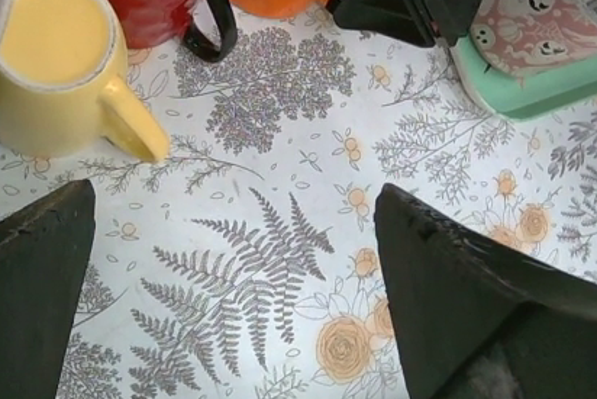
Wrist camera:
**Question:** Would a gripper nudging the yellow cup straight to the image's vertical midline push it right or left?
1: right
2: left
**Answer:** 1: right

**Question:** Would shifting the gripper to the right, as the camera sees it, shrink its sideways misalignment with the yellow cup?
1: yes
2: no
**Answer:** 2: no

